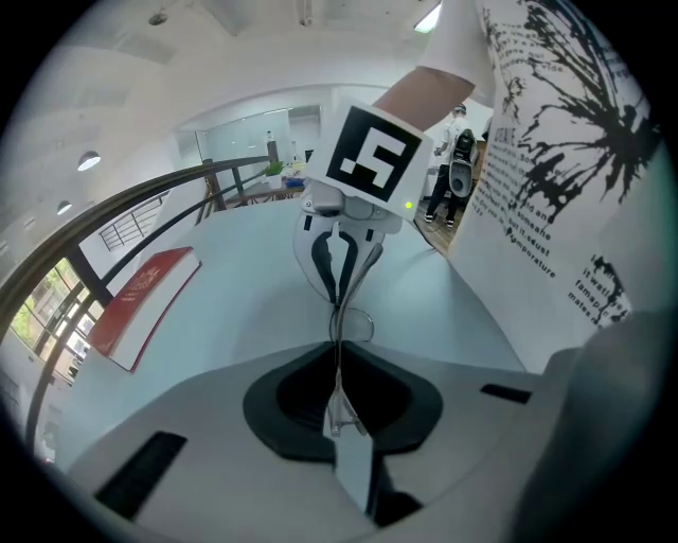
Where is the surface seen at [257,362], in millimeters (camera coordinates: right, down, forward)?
(-92, 113, 159)

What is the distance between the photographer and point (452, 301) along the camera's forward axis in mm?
210

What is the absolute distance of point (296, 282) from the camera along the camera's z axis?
26.4cm

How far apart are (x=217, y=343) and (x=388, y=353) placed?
0.720 ft

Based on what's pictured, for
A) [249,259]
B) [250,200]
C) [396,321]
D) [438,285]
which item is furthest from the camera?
[250,200]

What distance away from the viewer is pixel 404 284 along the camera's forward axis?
0.806 ft

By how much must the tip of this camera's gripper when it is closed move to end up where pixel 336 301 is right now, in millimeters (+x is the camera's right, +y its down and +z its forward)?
(-9, -7, 94)

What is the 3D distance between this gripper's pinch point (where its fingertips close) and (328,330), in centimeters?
8.9

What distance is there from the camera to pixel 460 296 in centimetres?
21.6

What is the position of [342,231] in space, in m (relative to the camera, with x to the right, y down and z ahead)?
(0.006, -0.038, 0.172)

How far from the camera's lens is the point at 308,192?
149 mm

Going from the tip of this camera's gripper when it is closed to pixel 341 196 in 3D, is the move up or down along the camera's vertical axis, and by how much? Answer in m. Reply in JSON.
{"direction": "up", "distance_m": 0.113}

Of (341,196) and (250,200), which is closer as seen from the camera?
(341,196)

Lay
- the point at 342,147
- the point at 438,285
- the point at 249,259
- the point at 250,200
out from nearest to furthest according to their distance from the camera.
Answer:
1. the point at 342,147
2. the point at 438,285
3. the point at 249,259
4. the point at 250,200

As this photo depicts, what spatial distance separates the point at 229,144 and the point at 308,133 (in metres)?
2.329

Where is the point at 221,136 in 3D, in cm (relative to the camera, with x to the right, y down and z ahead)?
(-321.7, -363.2, 312.3)

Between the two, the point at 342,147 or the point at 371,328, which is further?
the point at 371,328

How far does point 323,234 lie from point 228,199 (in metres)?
1.265

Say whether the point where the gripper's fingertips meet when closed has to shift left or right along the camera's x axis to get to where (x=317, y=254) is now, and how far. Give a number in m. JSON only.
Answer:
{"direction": "left", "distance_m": 0.031}

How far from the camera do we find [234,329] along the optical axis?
0.633ft

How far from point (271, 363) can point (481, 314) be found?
0.964 ft

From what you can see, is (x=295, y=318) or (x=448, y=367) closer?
(x=448, y=367)

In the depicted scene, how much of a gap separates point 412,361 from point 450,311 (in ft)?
0.328

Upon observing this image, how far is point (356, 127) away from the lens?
10.1 cm

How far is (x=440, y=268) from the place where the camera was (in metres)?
0.270

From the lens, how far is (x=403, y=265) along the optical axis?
0.925 ft

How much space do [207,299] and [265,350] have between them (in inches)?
6.47
